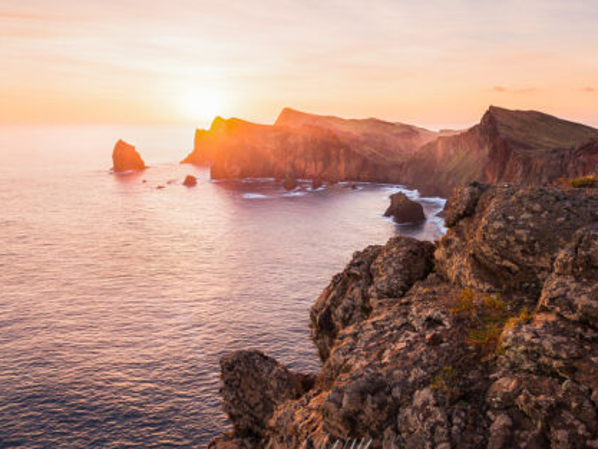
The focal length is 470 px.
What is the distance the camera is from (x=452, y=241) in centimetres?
1615

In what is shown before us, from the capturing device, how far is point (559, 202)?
42.8 ft

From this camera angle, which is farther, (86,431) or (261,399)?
(86,431)

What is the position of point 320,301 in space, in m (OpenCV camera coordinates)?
(1.05, 3.36, 20.20)

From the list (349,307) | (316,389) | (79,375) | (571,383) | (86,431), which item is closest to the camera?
(571,383)

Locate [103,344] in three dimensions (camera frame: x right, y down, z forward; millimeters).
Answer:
(-21169, 13431, 54732)

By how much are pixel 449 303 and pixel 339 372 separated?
385 cm

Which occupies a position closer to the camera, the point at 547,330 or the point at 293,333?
the point at 547,330

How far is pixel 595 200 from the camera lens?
44.5 feet

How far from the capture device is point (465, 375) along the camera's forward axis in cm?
1022

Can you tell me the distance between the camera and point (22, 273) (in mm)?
80679

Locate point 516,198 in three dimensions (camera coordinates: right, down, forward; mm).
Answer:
(6742, -785, 13681)

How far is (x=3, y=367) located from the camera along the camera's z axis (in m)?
50.5

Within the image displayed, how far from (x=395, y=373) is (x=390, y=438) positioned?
1.50 metres

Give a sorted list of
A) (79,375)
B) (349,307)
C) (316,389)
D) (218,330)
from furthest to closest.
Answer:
(218,330)
(79,375)
(349,307)
(316,389)

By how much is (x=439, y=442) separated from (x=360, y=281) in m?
9.54

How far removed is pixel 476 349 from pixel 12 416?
43.9 m

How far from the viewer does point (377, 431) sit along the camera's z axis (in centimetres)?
1020

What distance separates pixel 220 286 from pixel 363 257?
2210 inches

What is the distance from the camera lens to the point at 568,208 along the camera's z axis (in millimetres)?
12827

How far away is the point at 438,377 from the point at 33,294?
72614 mm

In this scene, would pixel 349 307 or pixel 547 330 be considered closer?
pixel 547 330

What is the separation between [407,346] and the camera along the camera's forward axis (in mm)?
11966
